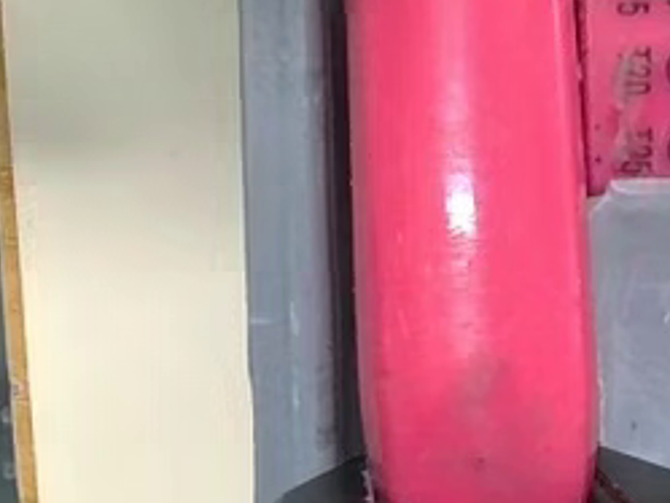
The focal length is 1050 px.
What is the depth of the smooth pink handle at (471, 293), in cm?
9.1
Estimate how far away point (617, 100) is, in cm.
10.2
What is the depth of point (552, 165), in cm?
9.2
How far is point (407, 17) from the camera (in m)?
0.092
